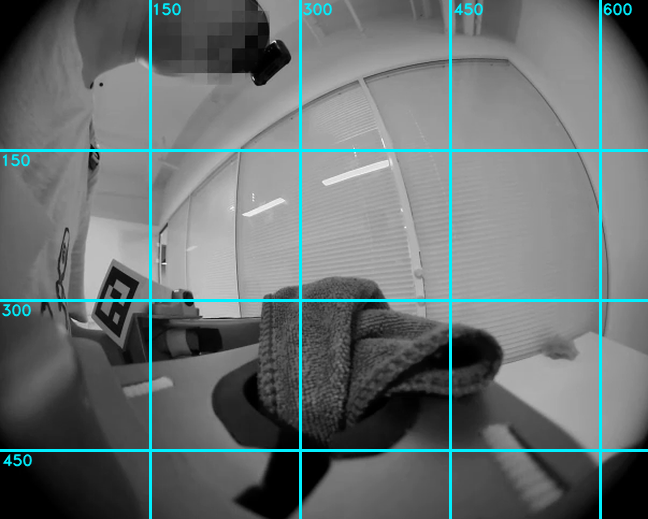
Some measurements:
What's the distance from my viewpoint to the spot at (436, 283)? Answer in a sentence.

It's about 57.1 cm away.

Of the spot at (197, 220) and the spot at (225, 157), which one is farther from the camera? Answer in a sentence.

It would be the spot at (197, 220).

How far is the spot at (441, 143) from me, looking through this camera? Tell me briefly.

Maybe 54.8 cm.

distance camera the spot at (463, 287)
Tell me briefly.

Estimated at 51.9 cm.

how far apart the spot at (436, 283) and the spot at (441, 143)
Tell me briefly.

Around 63.3 cm.

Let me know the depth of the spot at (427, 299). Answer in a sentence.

Its depth is about 58.4 cm.

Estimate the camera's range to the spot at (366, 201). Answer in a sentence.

I'd estimate 71.3 cm.

